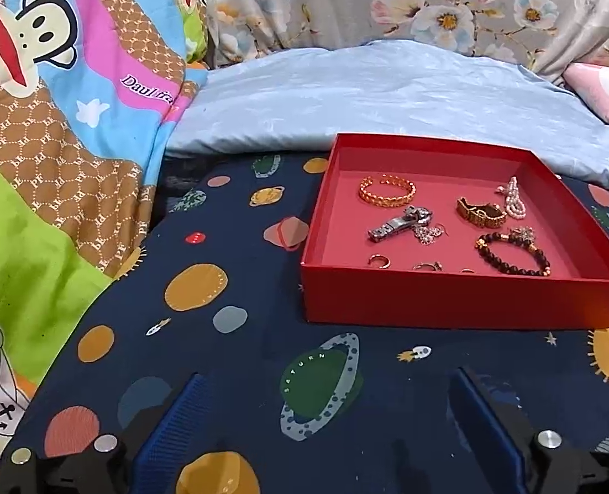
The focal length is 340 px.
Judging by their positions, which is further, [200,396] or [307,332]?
[307,332]

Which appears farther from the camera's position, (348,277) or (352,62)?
(352,62)

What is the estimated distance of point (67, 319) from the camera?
0.924 ft

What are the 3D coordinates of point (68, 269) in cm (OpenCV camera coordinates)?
(-25.2, 1.8, 29.9)

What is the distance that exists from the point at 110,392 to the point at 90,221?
239 mm

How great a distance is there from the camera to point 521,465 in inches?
2.10

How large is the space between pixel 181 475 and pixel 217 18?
4.016ft

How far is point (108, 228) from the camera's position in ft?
1.172

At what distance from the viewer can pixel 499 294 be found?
178 mm

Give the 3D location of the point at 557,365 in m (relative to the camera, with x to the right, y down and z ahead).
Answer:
(0.169, 0.076, 0.170)

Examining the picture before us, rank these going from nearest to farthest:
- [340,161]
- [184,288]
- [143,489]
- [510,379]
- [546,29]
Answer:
[143,489] < [510,379] < [184,288] < [340,161] < [546,29]

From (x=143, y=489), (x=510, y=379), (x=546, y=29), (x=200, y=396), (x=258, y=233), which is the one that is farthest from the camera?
(x=546, y=29)

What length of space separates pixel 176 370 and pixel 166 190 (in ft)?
1.387

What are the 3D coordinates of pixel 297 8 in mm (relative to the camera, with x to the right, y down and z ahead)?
(-39, -817, 952)

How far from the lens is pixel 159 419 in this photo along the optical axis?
7.9 centimetres

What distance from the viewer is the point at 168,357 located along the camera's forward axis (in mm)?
206

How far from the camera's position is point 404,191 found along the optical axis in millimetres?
354

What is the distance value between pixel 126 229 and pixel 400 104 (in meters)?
0.457

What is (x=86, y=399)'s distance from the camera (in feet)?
0.583

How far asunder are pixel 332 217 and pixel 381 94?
38.2 centimetres

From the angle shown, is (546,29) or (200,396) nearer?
(200,396)

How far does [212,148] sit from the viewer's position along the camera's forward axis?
0.446 m

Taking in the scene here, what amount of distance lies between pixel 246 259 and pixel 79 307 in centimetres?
19.4
